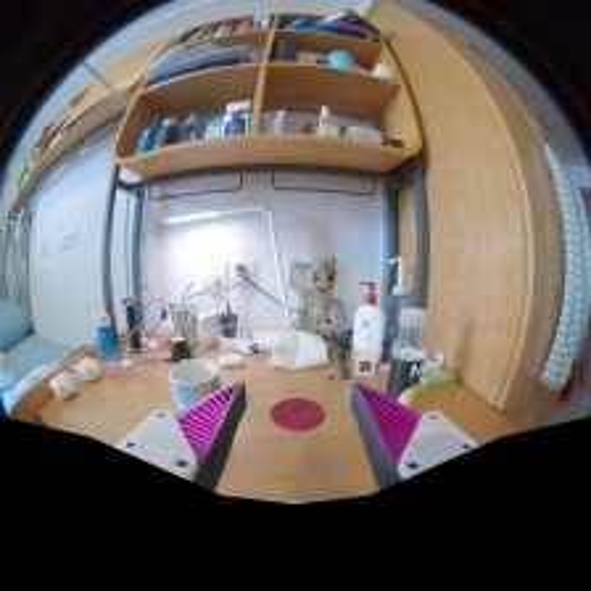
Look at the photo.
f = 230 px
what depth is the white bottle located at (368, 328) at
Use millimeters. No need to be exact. Approx. 520mm.
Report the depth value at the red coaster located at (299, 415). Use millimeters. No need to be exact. Approx. 346mm.
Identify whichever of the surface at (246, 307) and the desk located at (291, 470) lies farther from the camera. The surface at (246, 307).
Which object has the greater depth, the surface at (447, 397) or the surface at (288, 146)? The surface at (288, 146).
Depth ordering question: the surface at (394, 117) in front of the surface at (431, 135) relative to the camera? No.
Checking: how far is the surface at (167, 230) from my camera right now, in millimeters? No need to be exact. Approx. 676mm.
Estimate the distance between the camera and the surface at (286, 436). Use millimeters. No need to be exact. Approx. 294mm.
